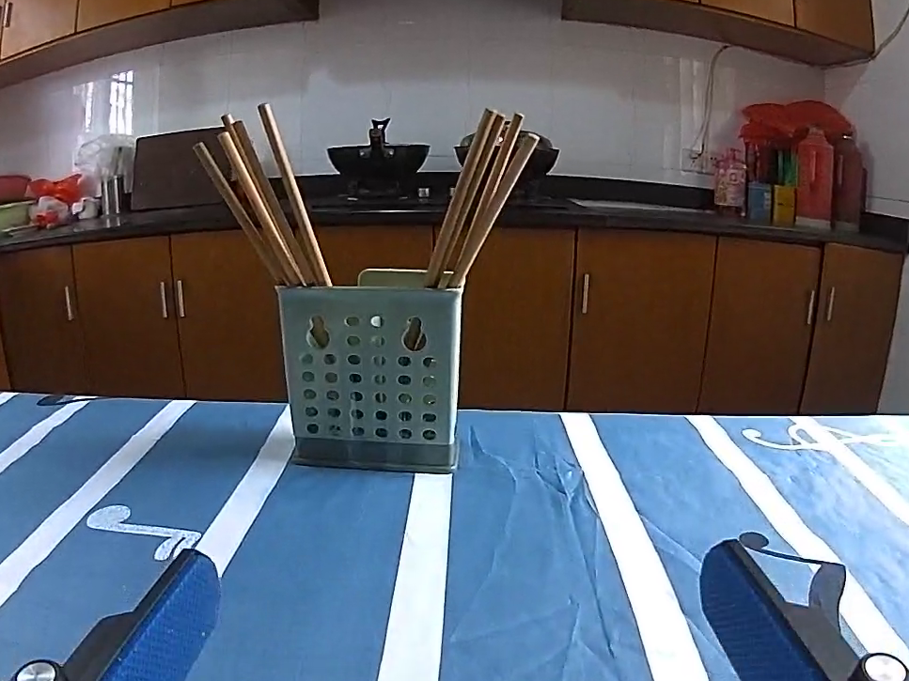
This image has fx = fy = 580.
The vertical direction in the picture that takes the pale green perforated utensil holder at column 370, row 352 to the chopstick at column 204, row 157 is up.
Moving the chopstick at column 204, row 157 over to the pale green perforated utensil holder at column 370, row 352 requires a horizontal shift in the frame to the right.
